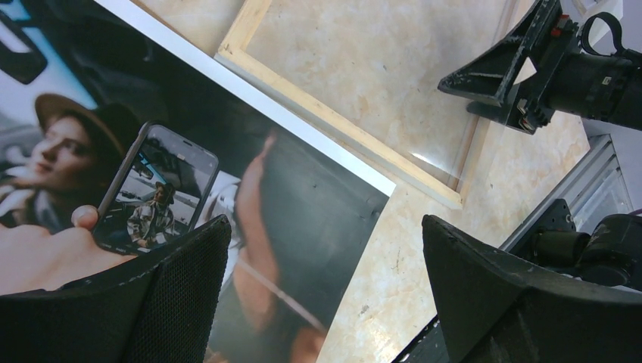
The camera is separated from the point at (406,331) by 0.393 metres.
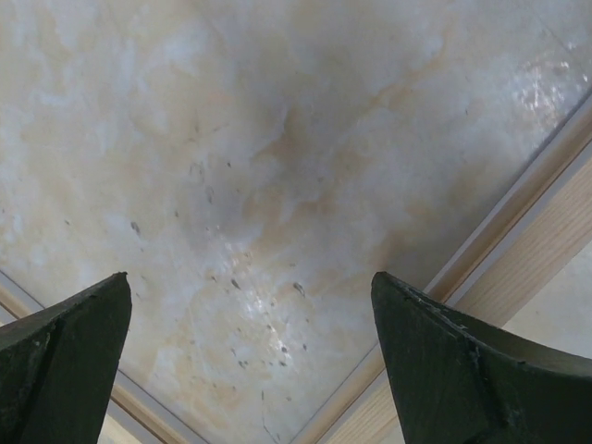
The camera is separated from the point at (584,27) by 0.120 metres.
